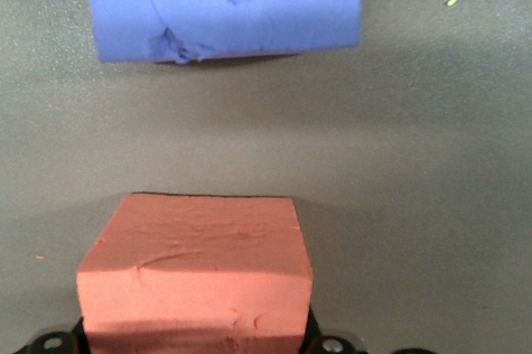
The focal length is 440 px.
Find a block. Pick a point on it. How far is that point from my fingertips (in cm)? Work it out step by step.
Where the fingertips would meet: at (204, 320), depth ≈ 16.4 cm
Block: at (195, 282), depth ≈ 11.2 cm
Ahead = object depth − fingertip depth = 11.2 − 16.4 = -5.2 cm
Right of the fingertips ≈ 0.1 cm
Down from the fingertips ≈ -3.0 cm
Straight-line distance = √(ahead² + right² + down²) = √((-5.2)² + 0.1² + (-3.0)²) = 6.0 cm
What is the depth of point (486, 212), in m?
0.17
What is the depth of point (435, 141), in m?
0.16
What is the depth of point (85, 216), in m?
0.17
